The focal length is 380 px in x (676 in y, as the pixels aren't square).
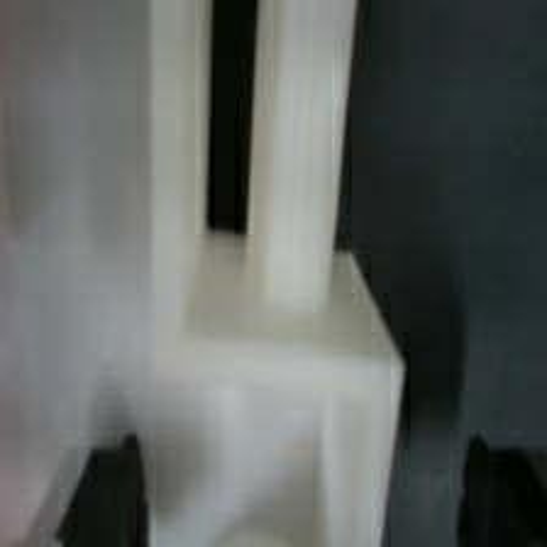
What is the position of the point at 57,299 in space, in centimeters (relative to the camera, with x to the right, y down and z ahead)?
(-4.4, 0.3, 7.7)

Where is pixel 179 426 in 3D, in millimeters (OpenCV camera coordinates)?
(-21, 19, 84)

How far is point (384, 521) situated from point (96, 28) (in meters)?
0.087

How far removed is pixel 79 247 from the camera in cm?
7.5

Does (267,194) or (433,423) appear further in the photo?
(433,423)

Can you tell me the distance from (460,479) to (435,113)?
5.0 centimetres

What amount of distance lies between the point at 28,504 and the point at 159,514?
29 millimetres

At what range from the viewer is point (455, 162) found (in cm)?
7.9

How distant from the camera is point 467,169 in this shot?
80 mm

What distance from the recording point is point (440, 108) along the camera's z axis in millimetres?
77

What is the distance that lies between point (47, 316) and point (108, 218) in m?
0.017

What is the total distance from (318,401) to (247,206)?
2.9 cm

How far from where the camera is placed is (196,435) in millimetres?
85

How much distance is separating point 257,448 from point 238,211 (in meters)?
0.031

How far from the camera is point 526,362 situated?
8.9cm

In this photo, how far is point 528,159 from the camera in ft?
0.262

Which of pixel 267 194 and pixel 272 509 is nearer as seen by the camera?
pixel 267 194

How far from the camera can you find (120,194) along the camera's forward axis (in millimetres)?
74

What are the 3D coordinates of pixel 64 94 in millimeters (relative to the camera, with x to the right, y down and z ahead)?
(-39, -18, 70)

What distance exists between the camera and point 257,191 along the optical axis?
0.063 m
